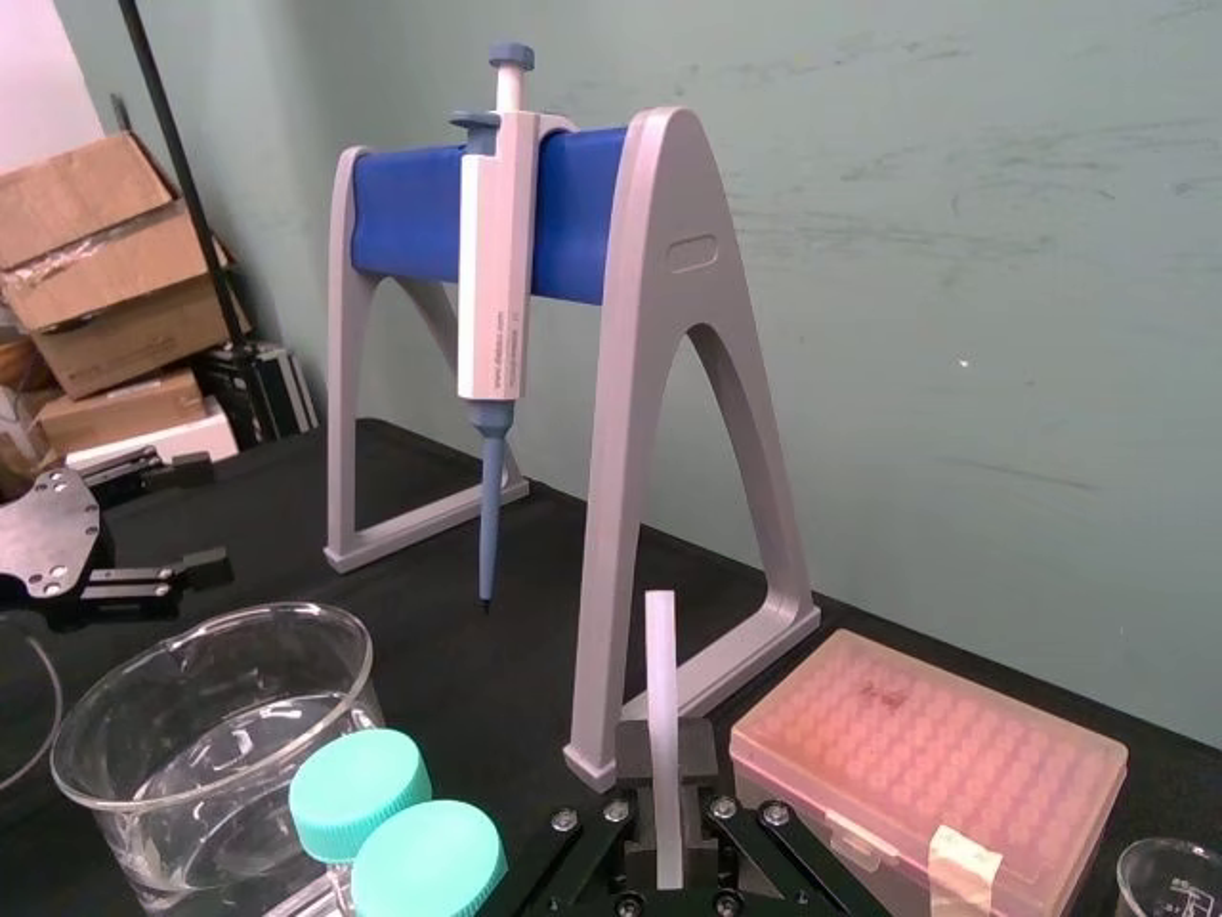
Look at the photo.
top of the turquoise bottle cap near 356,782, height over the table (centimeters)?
12.7 centimeters
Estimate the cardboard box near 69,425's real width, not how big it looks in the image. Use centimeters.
10.3 centimeters
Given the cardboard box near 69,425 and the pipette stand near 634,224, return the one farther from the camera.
the cardboard box
